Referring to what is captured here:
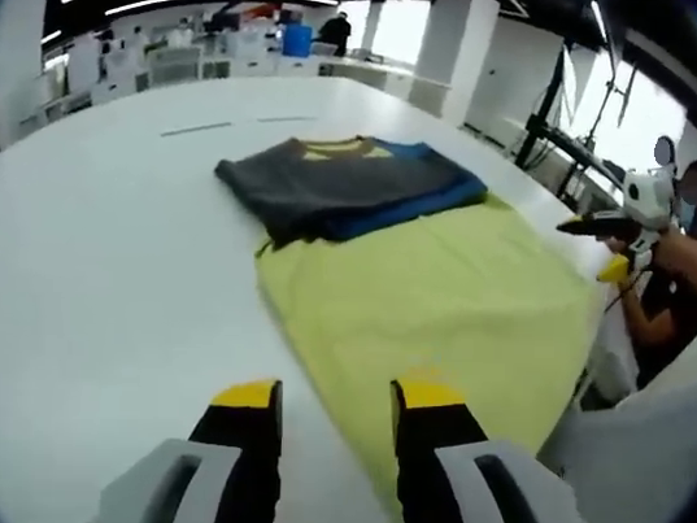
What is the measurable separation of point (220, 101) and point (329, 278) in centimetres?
55.7

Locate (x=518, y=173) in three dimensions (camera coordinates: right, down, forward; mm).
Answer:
(391, -202, 521)

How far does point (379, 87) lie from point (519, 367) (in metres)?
3.10

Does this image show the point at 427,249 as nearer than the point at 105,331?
No

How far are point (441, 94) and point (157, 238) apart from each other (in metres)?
4.24

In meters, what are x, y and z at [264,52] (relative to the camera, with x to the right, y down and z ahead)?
(-0.660, -1.710, 1.689)

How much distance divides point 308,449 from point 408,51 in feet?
18.40

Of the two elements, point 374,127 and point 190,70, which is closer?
point 374,127

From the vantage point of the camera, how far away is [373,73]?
2.51 m

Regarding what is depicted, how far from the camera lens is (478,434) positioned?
2.60 inches

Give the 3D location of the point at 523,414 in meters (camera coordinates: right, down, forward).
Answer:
(0.122, 0.104, 0.139)

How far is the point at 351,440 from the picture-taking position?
4.77 inches

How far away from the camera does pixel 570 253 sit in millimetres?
317

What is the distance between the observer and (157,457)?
0.05 metres

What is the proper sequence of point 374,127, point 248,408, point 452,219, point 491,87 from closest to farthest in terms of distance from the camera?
point 248,408
point 452,219
point 374,127
point 491,87

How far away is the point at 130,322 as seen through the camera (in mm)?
139

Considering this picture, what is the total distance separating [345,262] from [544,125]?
0.82m

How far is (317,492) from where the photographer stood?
0.10 metres

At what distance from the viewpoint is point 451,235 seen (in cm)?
27.0

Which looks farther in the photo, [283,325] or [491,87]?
[491,87]

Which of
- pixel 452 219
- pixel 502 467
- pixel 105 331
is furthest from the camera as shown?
pixel 452 219

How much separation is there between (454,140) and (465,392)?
0.57 meters

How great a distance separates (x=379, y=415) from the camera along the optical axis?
5.16 inches
